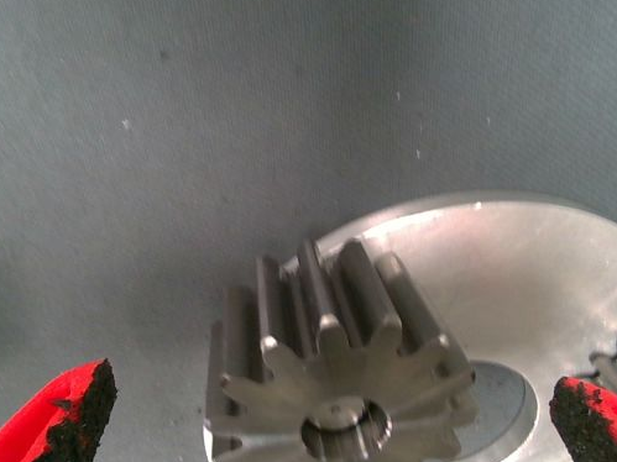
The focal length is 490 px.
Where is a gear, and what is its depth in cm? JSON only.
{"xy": [338, 386], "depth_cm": 8.2}
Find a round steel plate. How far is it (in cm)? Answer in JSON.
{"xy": [536, 281], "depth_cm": 11.3}
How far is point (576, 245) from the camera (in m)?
0.11
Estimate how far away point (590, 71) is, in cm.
9.8
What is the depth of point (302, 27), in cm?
9.0
